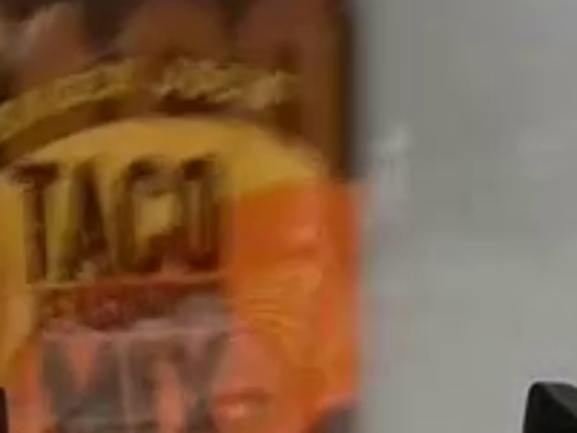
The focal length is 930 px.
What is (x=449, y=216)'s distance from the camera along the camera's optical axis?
162 millimetres

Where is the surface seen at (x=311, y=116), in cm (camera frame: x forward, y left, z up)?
(15.1, -0.3, 1.6)

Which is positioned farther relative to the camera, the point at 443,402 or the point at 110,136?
the point at 443,402

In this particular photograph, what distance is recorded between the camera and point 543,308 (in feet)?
0.547

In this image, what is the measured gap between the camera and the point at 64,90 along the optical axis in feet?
0.480

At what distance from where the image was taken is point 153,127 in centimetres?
14.8

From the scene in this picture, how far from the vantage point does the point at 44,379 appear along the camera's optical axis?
15.2 centimetres

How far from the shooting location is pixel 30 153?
0.483ft

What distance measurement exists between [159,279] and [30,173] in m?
0.027

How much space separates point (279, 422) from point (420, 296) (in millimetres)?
33

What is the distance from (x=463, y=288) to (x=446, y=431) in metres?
0.028

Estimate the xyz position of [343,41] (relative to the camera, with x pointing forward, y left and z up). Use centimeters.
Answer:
(15.0, -0.8, 2.7)

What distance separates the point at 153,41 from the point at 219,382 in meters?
0.057

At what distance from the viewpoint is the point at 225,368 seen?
15.4 centimetres

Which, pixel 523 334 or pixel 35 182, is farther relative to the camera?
pixel 523 334

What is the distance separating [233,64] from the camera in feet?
0.484

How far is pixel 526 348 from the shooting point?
16.9 cm

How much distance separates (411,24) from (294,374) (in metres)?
0.060

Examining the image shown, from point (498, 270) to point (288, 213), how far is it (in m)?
0.039

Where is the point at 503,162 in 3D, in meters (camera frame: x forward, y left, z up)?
(0.159, -0.035, 0.009)
